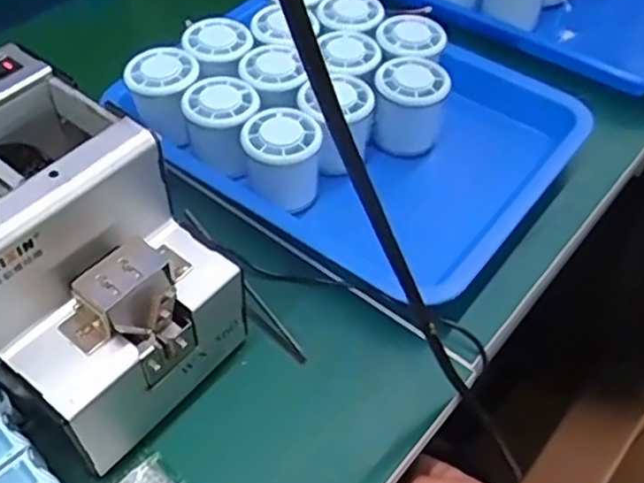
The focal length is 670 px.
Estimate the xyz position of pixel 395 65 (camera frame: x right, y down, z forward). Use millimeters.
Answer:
(57, -138, 534)

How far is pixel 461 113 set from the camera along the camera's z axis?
0.610 metres

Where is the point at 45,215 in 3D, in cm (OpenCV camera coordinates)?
(-13.1, -1.2, 31.6)

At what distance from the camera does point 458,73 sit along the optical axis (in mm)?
599

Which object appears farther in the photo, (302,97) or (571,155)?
(571,155)

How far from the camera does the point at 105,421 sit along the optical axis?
0.349 metres

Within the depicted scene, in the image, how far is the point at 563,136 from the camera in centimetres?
55.6

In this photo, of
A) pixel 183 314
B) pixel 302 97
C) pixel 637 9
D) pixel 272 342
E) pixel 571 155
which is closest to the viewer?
pixel 183 314

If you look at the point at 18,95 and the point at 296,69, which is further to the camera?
the point at 296,69

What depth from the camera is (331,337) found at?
435 mm

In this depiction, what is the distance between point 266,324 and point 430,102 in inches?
8.26

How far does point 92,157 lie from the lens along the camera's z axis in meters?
0.335

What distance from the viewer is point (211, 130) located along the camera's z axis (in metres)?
0.493

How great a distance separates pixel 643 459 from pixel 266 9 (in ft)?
2.658

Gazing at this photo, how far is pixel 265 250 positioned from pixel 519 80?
10.46 inches

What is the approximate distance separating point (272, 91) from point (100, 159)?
0.675 ft

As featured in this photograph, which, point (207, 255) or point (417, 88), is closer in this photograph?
point (207, 255)

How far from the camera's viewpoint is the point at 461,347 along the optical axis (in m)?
0.441

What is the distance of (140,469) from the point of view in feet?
1.240

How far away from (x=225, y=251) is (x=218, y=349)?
0.322ft

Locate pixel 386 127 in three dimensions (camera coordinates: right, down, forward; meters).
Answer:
(0.051, -0.090, 0.540)

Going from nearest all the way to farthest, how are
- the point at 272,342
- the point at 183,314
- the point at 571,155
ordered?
the point at 183,314
the point at 272,342
the point at 571,155

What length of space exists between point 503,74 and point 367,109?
0.500 feet
